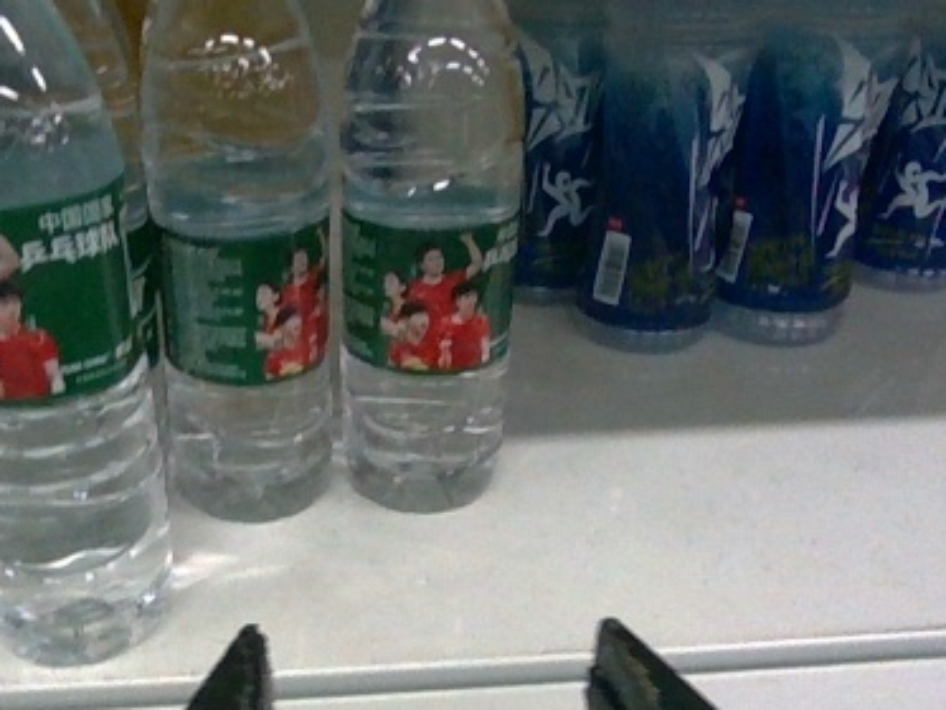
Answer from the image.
I'm about to grab the green label seen at x=244, y=303. How wide is it? Measure in mm.
Answer: Just about 55 mm.
What depth would a depth sensor at the camera report for the green label seen at x=244, y=303? Measure in mm.
Answer: The camera is 336 mm from the green label seen at x=244, y=303.
